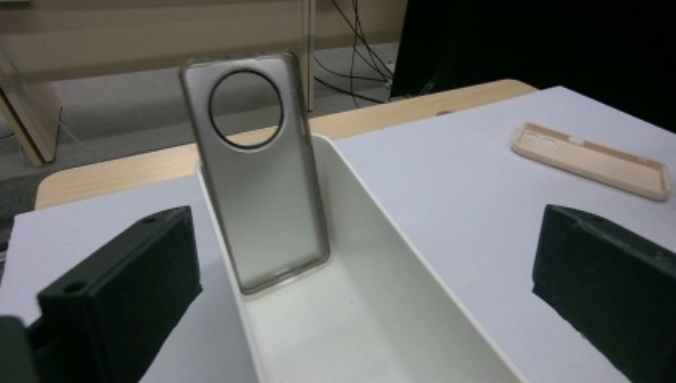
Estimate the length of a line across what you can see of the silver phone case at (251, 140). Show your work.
Real size ~ 16.4 cm
Opposite edges: (237, 58), (277, 283)
Size in pixels = sqrt((277 - 237)**2 + (283 - 58)**2) = 229 px
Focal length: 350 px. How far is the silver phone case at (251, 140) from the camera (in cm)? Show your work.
Depth = focal length * real size / size in pixels = 350 * 16.4 / 229 = 25.1 cm
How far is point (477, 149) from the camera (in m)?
0.45
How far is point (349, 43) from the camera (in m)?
1.74
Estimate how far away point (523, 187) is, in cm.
38.8
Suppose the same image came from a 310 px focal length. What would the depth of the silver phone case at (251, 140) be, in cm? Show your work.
Depth = focal length * real size / size in pixels = 310 * 16.4 / 229 = 22.2 cm
